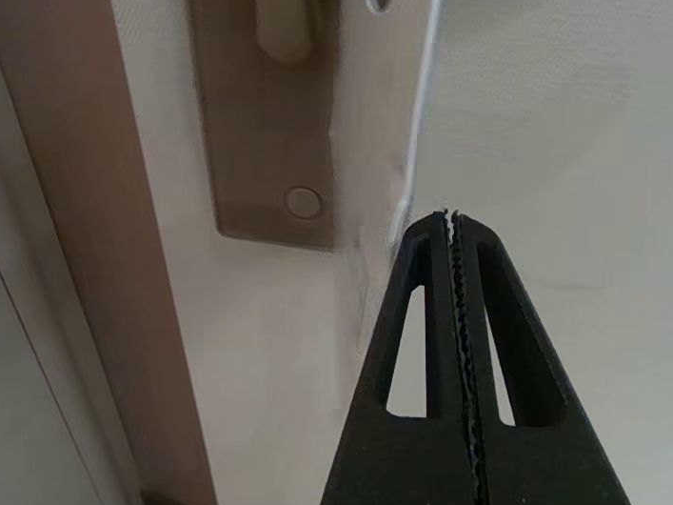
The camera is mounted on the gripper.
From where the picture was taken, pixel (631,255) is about 0.226 m away.
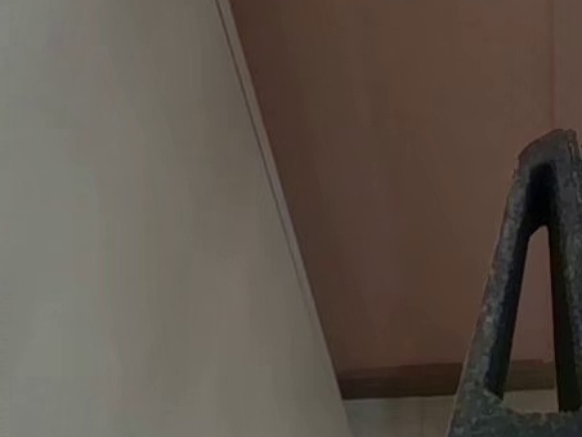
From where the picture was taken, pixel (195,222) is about 0.542 m away.
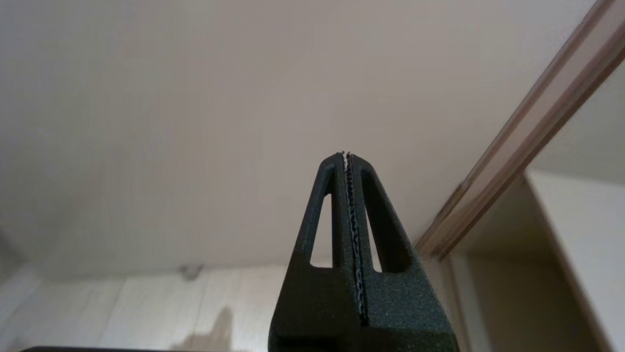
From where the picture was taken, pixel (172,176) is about 0.567 m away.
